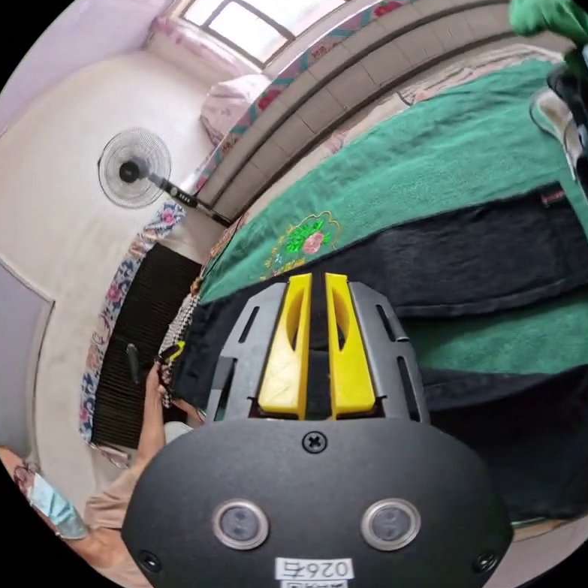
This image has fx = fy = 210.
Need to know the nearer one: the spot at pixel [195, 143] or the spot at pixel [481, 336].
the spot at pixel [481, 336]
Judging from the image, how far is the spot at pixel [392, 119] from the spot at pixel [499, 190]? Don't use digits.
five hundred three millimetres
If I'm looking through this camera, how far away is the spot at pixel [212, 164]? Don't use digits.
one thousand seven hundred twenty-seven millimetres
